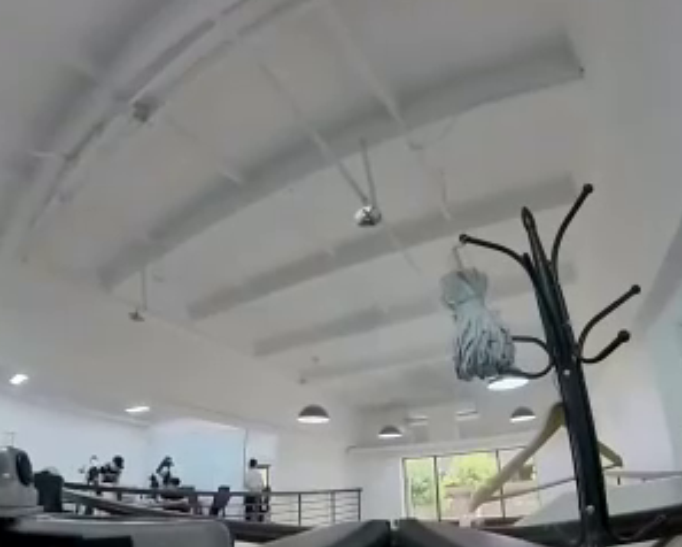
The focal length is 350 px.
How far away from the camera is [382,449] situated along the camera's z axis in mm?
5917

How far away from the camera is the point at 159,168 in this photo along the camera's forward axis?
3.035 meters

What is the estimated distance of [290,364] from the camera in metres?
6.172

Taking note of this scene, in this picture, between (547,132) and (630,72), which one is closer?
(630,72)

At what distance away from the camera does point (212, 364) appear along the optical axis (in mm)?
5810

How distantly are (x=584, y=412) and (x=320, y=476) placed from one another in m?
6.281

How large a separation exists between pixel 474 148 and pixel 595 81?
1.120 metres

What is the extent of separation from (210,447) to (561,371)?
6710mm

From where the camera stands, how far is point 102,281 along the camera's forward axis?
4.323 meters

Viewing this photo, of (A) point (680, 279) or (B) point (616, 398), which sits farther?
(B) point (616, 398)

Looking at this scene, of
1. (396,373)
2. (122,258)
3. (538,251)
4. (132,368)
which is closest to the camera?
(538,251)

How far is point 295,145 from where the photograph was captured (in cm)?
291.6

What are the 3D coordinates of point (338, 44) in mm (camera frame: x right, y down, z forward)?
(-49, -1480, 2160)

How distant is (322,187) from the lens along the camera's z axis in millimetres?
3303

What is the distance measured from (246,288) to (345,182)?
2.232 meters

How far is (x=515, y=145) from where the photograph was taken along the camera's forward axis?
2.734 m

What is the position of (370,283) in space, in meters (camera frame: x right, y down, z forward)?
(0.384, 0.127, 4.515)

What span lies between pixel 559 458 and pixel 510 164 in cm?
590.5

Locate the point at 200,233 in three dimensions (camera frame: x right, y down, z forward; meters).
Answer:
(-1.401, -0.431, 3.500)

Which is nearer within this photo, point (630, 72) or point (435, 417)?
point (630, 72)

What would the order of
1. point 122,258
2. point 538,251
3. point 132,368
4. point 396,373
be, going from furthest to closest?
1. point 396,373
2. point 132,368
3. point 122,258
4. point 538,251

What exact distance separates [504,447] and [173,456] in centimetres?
625.7

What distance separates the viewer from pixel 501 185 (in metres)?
3.128
